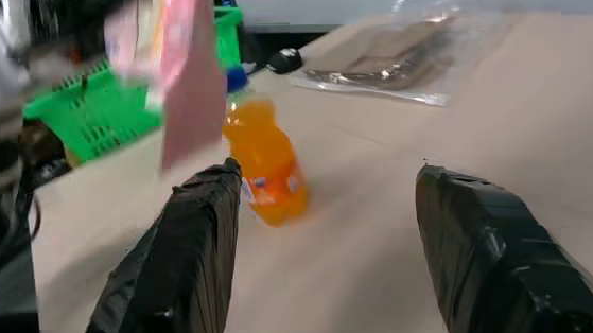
Do you know how wide the bottle is?
A) 27 millimeters
B) 51 millimeters
C) 173 millimeters
D) 94 millimeters
B)
How long is the bottle please?
A) 203 millimeters
B) 142 millimeters
B)
